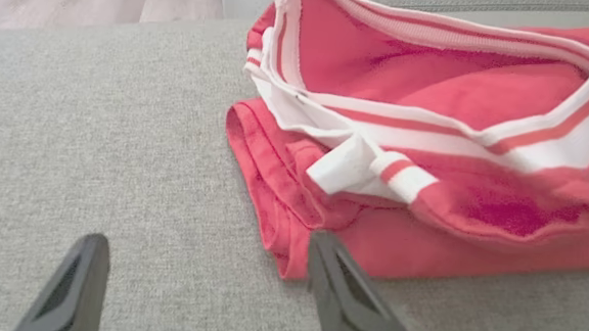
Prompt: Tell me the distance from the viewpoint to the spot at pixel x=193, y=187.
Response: 8.4 inches

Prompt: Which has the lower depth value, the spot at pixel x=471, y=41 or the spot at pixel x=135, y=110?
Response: The spot at pixel x=471, y=41

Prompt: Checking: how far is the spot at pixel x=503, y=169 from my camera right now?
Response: 6.3 inches

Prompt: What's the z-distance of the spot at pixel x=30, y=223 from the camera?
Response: 7.4 inches

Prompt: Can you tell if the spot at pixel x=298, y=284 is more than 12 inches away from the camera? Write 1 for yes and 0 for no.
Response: 0

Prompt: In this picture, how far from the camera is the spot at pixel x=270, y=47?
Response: 9.2 inches

